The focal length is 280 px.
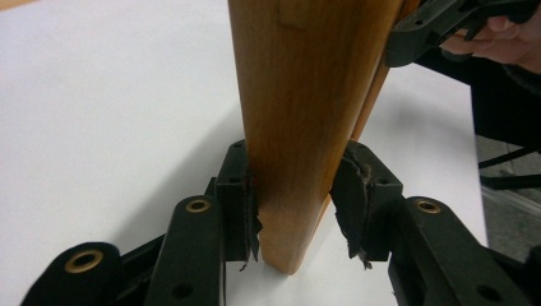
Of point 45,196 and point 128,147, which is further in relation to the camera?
point 128,147

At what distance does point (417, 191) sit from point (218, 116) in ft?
0.597

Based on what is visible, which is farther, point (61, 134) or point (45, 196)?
point (61, 134)

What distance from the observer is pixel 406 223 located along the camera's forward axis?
0.069 metres

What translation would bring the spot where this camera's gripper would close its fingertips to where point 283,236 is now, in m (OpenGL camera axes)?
(-0.004, -0.032, -0.001)

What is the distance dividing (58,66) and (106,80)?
45mm

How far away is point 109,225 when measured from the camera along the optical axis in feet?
0.546

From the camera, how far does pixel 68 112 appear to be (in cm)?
21.6

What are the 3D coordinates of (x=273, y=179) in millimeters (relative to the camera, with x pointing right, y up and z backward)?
(1, -8, -83)

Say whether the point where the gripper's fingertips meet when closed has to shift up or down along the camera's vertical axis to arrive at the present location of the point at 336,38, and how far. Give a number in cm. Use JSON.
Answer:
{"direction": "up", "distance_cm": 2.0}

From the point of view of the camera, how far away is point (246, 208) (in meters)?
0.078

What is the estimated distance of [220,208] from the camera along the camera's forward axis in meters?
0.072

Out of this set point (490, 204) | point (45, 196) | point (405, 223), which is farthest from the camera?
point (490, 204)

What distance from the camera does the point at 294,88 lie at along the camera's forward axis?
0.182 ft

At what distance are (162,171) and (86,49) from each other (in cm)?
17.3

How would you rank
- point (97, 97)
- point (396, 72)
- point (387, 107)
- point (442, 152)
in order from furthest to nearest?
point (396, 72)
point (387, 107)
point (442, 152)
point (97, 97)

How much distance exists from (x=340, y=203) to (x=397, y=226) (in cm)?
2.3

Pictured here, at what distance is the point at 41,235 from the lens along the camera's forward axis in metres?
0.155

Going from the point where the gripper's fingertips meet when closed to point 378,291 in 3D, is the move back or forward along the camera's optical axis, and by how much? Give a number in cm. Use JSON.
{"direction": "forward", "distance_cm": 5.9}

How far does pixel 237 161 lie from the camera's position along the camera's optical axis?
3.51 inches

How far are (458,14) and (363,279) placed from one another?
6.08 inches

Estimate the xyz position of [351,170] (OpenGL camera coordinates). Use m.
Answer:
(0.025, -0.005, -0.085)

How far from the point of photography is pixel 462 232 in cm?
6.1

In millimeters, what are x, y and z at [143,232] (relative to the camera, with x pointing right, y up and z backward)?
(-77, -48, -167)

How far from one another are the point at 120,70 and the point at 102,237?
0.167 m

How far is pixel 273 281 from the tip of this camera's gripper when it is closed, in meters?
0.091
